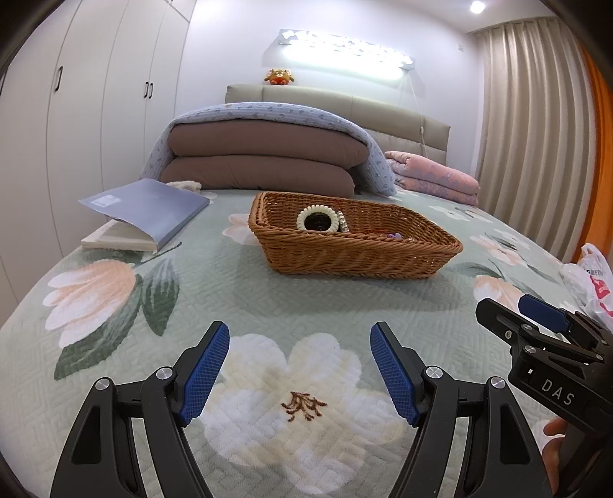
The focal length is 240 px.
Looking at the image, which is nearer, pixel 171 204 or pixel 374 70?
pixel 171 204

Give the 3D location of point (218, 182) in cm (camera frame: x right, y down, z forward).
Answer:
(-24.9, -23.7, 65.2)

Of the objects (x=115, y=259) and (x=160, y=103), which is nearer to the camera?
(x=115, y=259)

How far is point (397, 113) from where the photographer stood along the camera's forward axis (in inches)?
60.10

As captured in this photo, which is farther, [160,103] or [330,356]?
[160,103]

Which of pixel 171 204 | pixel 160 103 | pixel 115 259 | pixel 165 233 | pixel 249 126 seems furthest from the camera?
pixel 160 103

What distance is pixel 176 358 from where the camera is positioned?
0.157m

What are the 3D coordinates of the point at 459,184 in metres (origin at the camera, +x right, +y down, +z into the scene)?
(1.001, -0.496, 1.201)

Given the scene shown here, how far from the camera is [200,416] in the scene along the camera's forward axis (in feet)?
0.391

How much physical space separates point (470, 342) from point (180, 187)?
629 mm

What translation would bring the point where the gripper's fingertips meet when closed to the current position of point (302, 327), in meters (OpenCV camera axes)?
(0.001, 0.025, 0.080)

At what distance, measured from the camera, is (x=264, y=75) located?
148.3 centimetres

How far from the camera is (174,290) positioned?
0.230 meters

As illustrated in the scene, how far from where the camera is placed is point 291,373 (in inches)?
6.47

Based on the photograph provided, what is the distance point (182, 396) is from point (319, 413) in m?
0.106

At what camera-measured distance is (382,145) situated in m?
1.620

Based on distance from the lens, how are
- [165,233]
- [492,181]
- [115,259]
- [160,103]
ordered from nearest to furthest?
[115,259]
[165,233]
[160,103]
[492,181]

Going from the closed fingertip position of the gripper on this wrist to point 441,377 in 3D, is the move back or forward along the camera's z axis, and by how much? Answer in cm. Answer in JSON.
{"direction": "back", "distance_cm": 6.3}

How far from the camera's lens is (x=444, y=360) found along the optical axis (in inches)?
7.04

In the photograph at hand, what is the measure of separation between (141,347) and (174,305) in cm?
6.0

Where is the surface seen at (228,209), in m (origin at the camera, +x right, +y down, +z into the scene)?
(-0.162, -0.115, 0.493)

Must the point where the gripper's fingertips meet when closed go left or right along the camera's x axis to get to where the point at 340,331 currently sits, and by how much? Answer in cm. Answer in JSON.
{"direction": "right", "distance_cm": 3.6}

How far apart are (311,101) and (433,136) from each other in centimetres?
108.8

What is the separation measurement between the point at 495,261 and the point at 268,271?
1.688ft

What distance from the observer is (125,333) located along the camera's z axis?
16.5 centimetres

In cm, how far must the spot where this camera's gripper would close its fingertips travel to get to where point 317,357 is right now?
6.7

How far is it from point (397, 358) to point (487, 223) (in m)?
1.162
